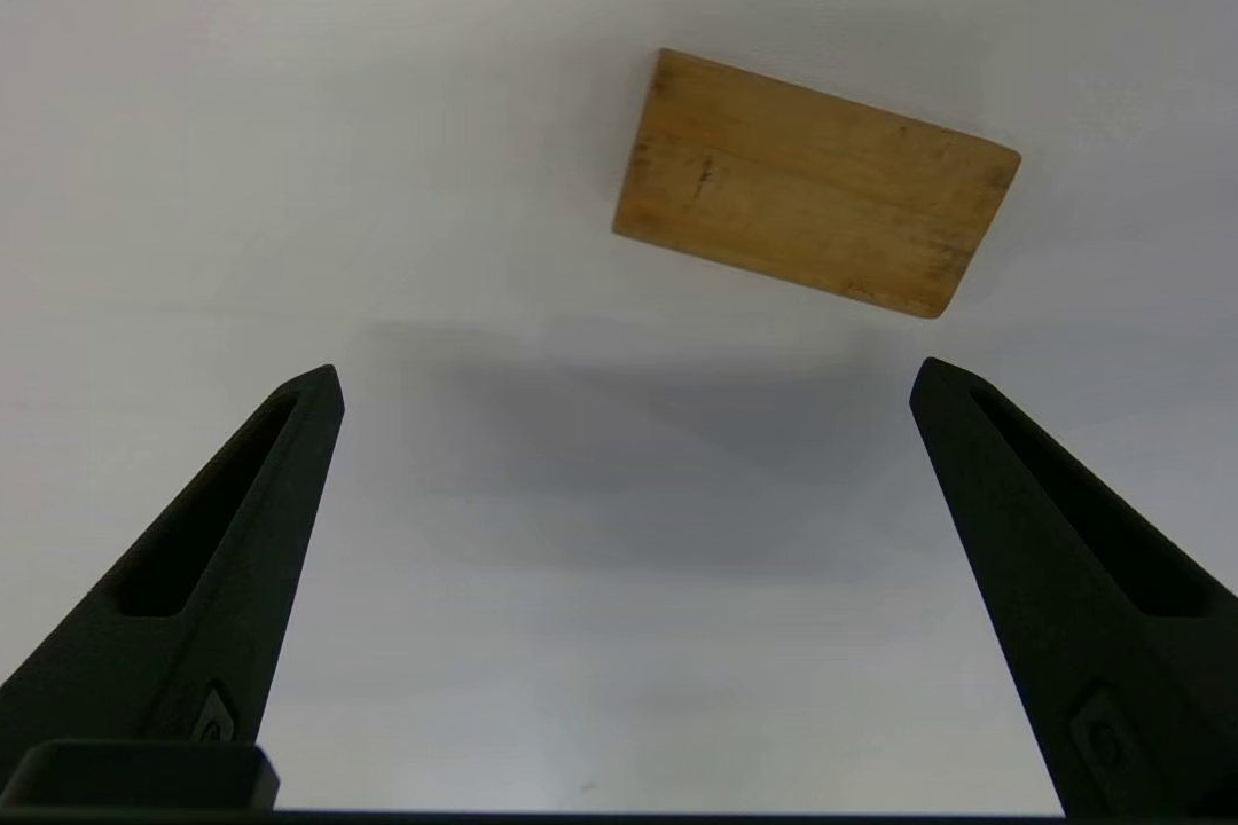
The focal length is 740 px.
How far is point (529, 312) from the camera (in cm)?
16.6
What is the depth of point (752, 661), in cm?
20.4
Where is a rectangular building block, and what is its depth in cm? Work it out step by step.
Position in the image: (814, 183)
Endpoints: (634, 139), (983, 239)
Apparent size = √((983 − 634)² + (239 − 139)²) = 363 px
Real size ≈ 6.6 cm
Distance from the camera = focal length × real size ÷ apparent size = 740 × 6.6 ÷ 363 = 13.5 cm
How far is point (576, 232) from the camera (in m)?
0.158
